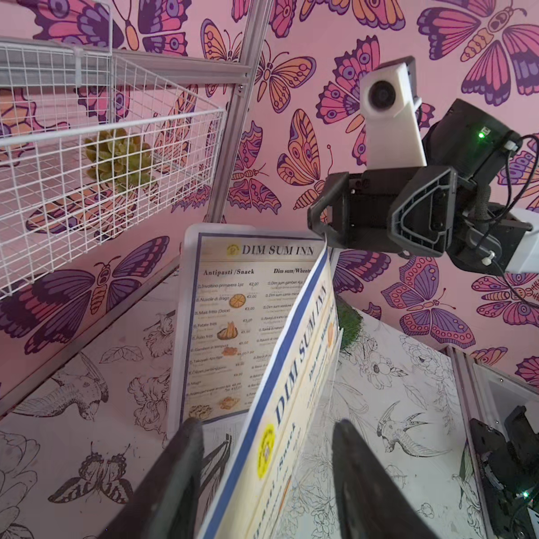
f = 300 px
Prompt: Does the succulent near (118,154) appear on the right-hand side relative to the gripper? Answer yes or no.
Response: no

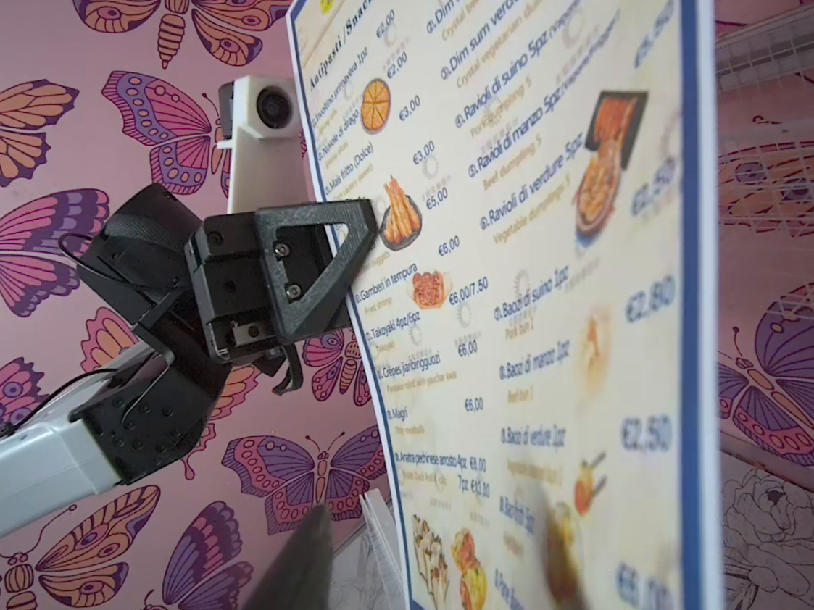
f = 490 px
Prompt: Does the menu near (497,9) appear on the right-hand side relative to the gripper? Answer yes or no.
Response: yes

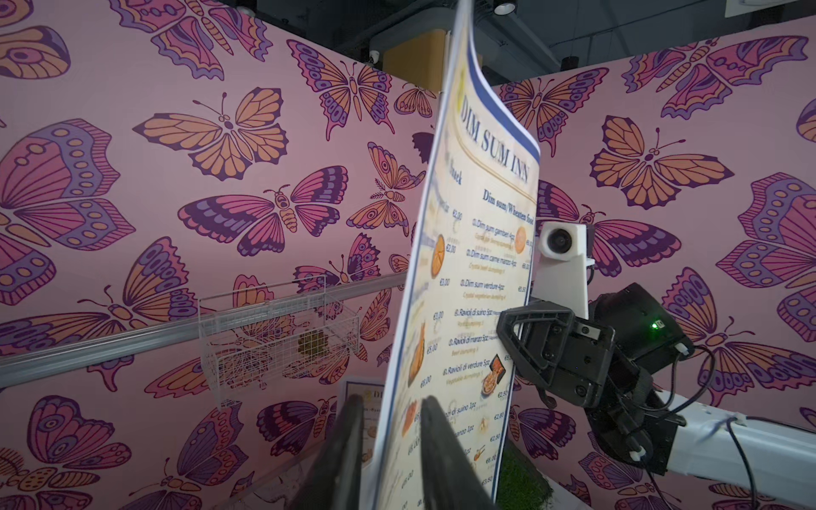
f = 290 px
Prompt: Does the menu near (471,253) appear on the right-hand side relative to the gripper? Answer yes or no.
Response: yes

